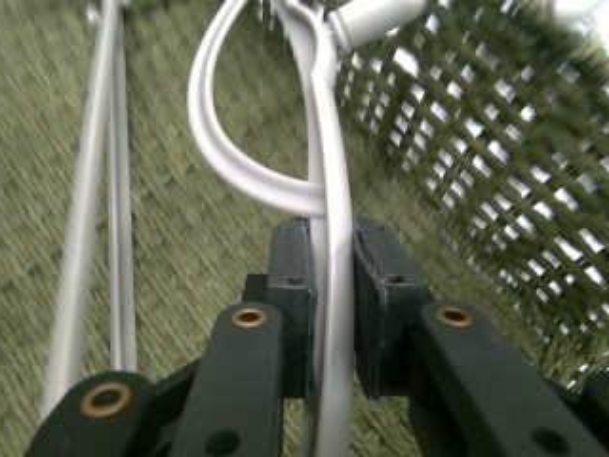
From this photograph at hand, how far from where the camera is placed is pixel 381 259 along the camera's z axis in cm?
8.3

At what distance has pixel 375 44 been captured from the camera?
18.0 centimetres

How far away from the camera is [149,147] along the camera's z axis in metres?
0.215

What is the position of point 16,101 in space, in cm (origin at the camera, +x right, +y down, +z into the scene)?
(-15.5, -6.8, 21.4)

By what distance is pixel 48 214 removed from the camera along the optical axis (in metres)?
0.196

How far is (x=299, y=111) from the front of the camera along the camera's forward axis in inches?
9.23

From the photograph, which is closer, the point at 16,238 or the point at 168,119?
the point at 16,238

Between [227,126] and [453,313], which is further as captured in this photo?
[227,126]

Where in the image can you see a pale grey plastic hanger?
(330,172)

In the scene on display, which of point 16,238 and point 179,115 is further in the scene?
point 179,115

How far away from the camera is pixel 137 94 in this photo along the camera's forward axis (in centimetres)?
22.6

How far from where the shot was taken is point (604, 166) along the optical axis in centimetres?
13.4

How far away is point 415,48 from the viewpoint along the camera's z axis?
0.542 ft

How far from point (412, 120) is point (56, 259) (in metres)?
0.179

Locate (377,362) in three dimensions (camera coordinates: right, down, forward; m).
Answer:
(0.013, 0.025, 0.076)

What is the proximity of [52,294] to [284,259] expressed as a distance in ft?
0.494

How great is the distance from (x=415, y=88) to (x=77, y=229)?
16.7 cm

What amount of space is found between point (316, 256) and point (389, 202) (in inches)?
5.44
